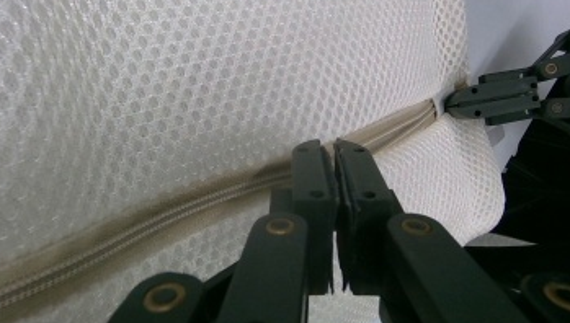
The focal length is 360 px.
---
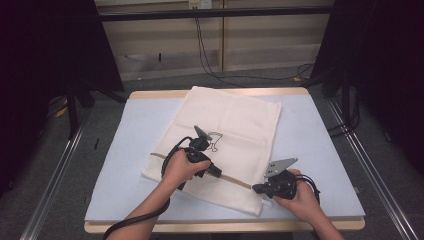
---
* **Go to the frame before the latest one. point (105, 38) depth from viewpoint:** 96 mm.
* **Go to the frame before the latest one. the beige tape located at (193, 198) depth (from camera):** 114 mm.
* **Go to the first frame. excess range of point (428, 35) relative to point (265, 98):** 50 mm.
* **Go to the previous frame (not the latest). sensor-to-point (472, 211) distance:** 192 mm.
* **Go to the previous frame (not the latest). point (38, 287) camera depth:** 92 mm.
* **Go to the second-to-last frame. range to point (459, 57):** 185 mm.
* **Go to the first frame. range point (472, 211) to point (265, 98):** 138 mm.
